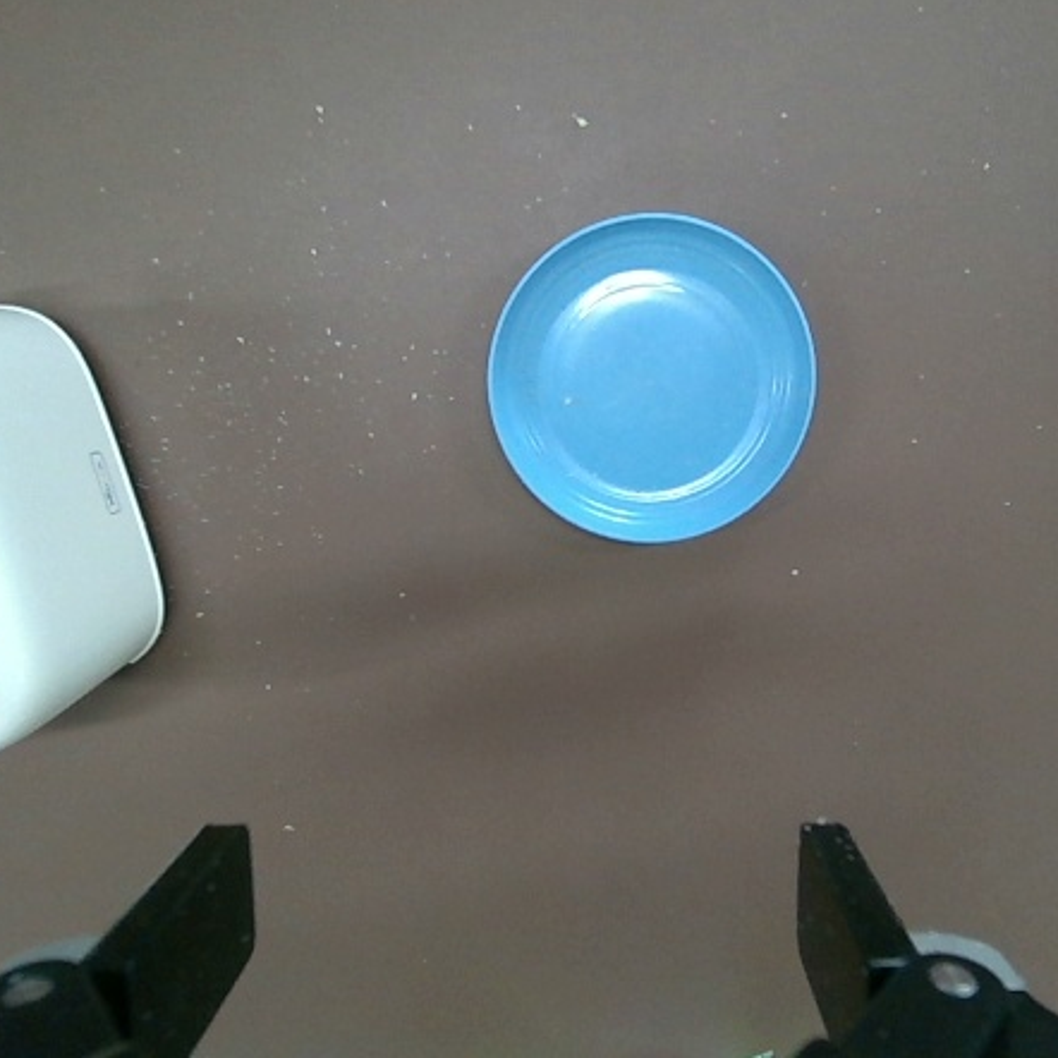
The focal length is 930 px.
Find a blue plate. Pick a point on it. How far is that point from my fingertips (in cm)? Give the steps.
Where the fingertips would meet: pixel (529, 844), depth: about 16.4 cm
Blue plate: pixel (652, 362), depth: about 57.3 cm
Forward = object depth - fingertip depth = 57.3 - 16.4 = 40.9 cm
Right of the fingertips: about 5.0 cm
Down from the fingertips: about -14.3 cm
Total distance = sqrt(forward^2 + right^2 + down^2) = sqrt(40.9^2 + 5.0^2 + (-14.3)^2) = 43.6 cm
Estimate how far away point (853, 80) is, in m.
0.556
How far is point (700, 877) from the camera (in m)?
0.644
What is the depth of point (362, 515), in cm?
58.9
